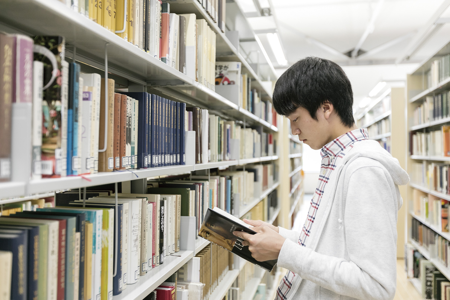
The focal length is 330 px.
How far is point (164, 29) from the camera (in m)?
1.27
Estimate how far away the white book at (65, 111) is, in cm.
71.2
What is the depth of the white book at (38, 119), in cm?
63.7
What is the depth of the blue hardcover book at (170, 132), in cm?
132.8
